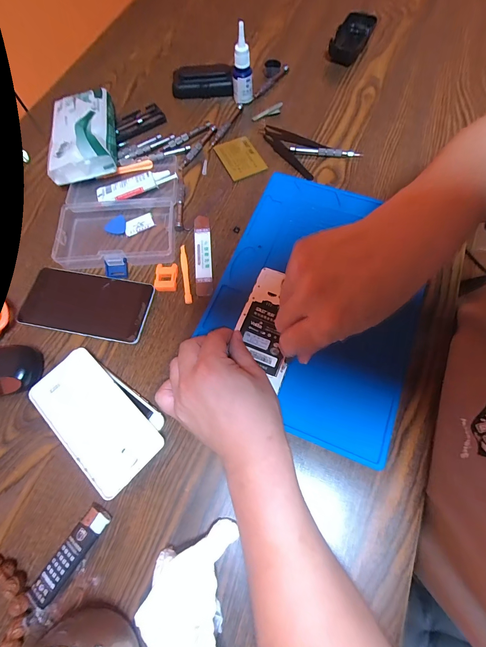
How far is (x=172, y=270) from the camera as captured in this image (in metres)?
0.358

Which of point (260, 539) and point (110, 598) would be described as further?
point (110, 598)

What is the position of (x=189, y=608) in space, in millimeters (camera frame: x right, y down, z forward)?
(-45, 236, 241)

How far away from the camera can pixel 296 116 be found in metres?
0.466

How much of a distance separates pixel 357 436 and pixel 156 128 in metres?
0.521

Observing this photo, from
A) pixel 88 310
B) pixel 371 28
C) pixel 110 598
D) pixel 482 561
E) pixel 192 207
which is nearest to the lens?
pixel 482 561

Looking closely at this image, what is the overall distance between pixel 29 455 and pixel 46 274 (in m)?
0.210

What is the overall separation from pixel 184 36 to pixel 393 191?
0.477 m

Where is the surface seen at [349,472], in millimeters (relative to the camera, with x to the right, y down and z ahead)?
(104, 147, 285)

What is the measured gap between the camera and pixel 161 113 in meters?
0.462

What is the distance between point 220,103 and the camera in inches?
18.84

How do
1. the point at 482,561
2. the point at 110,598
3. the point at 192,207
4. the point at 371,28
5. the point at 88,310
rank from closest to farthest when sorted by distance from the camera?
the point at 482,561 < the point at 110,598 < the point at 88,310 < the point at 192,207 < the point at 371,28

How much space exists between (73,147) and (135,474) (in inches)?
16.24

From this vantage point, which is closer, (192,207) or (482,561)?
(482,561)

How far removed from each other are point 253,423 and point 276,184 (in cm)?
33.3

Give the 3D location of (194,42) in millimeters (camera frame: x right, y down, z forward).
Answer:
(-89, -512, 529)

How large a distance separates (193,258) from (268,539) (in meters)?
0.301

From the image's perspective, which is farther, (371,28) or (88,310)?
(371,28)

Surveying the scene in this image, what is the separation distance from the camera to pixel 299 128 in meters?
0.457

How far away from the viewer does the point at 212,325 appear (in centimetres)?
33.7

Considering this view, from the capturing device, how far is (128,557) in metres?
0.264

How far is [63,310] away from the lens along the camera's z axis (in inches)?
13.61

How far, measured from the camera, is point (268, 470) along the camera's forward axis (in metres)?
0.227
